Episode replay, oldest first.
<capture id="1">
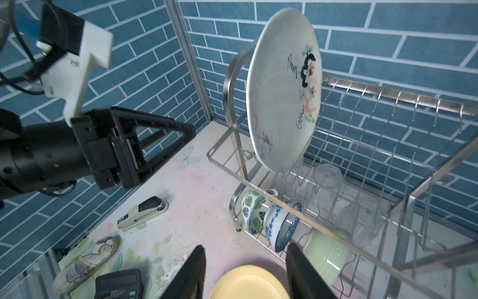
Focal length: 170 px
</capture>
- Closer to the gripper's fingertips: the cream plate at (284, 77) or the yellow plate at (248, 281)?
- The cream plate
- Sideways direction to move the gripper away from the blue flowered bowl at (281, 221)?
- Left
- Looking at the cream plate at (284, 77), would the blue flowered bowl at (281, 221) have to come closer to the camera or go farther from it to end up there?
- Closer
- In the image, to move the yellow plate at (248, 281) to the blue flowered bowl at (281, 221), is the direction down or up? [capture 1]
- Up
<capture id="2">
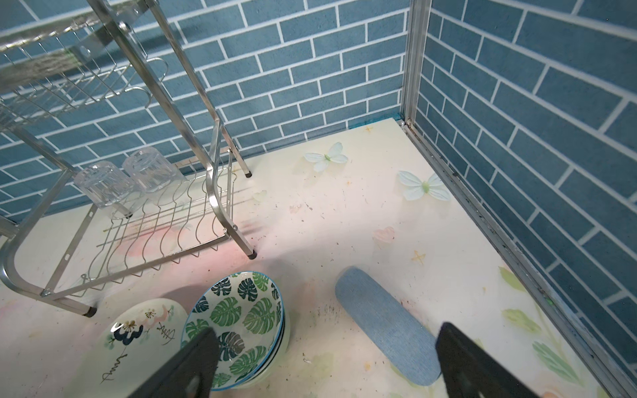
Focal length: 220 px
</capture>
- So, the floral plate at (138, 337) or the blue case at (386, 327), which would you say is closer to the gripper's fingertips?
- The blue case
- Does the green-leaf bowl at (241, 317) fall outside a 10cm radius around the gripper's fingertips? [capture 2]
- Yes
